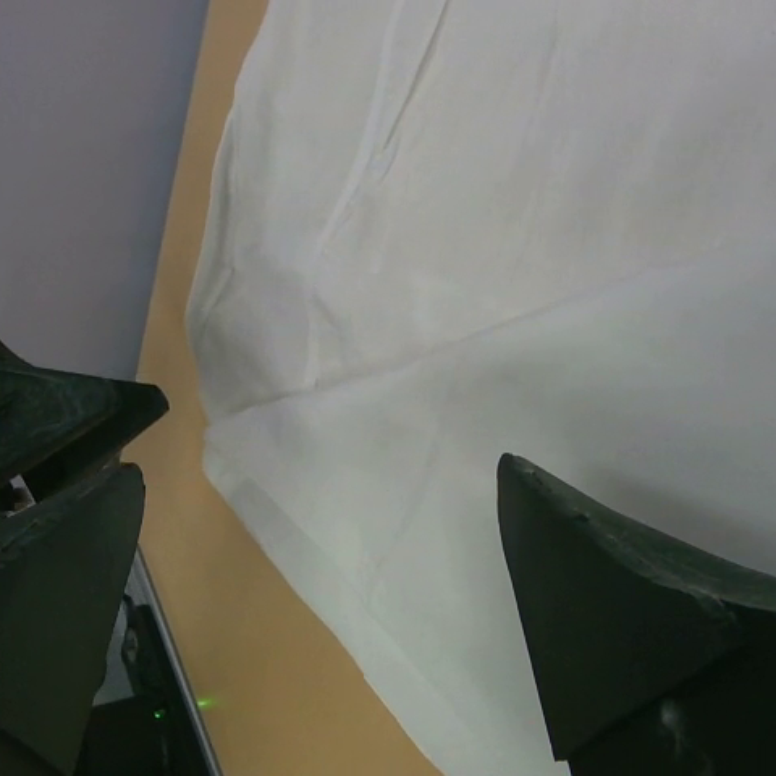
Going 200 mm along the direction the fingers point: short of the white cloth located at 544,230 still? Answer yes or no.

no

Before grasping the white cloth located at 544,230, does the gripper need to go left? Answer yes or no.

no

